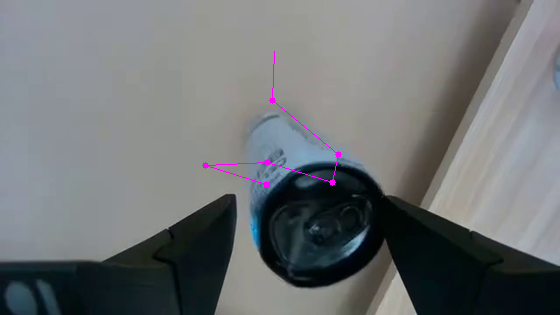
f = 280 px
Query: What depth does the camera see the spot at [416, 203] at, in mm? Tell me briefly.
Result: 294mm from the camera.
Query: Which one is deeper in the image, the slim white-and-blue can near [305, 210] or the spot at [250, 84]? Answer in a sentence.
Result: The spot at [250, 84] sits farther back.
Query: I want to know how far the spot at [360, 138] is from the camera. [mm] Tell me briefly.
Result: Roughly 266mm.
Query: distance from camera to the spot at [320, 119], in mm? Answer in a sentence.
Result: The depth is 255mm.
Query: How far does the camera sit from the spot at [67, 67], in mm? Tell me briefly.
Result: Somewhere near 213mm.
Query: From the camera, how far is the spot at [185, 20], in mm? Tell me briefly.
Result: Somewhere near 217mm.
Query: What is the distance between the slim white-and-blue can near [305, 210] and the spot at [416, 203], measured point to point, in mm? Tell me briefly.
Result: Looks like 237mm.
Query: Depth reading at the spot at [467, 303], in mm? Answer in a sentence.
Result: The camera is 63mm from the spot at [467, 303].
